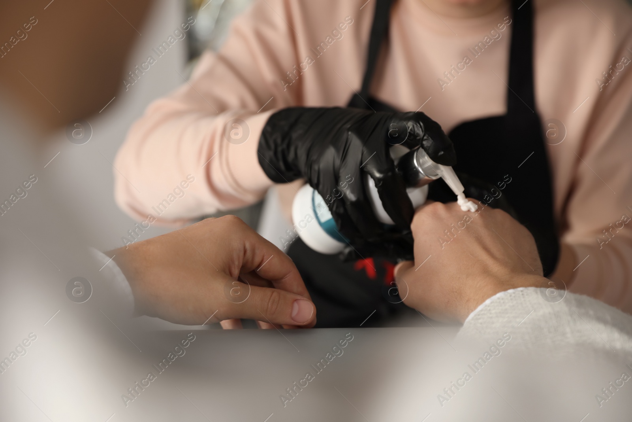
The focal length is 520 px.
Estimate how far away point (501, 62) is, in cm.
58.4
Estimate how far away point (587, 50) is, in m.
0.568
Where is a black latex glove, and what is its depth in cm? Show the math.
Position in the image: (353, 156)
Edges: (264, 127), (404, 186)
Size in pixels = √((404 - 264)² + (186 - 127)²) = 152 px
True size ≈ 12.5 cm
Distance from the camera = focal length × true size / size in pixels = 520 × 12.5 / 152 = 42.8 cm
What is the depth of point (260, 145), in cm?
50.2
